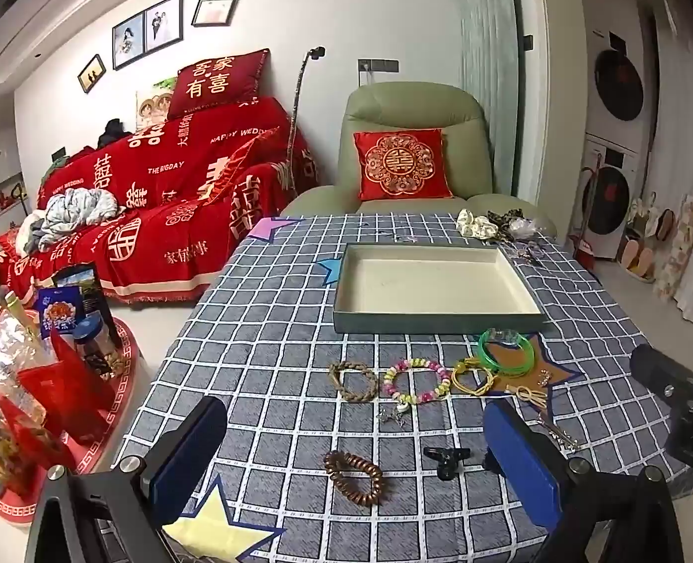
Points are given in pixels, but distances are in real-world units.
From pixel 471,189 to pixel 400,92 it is 0.63 m.
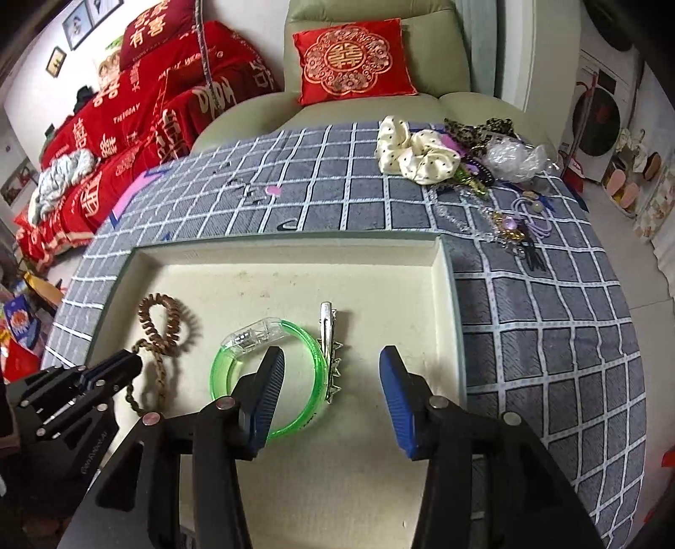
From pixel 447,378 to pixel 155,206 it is 0.42 m.
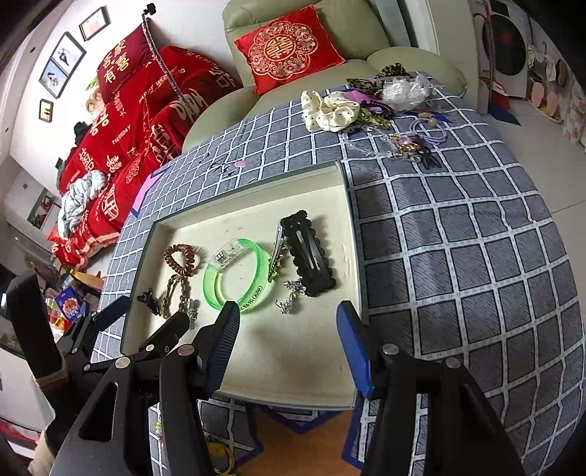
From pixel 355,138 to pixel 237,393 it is 0.31 m.
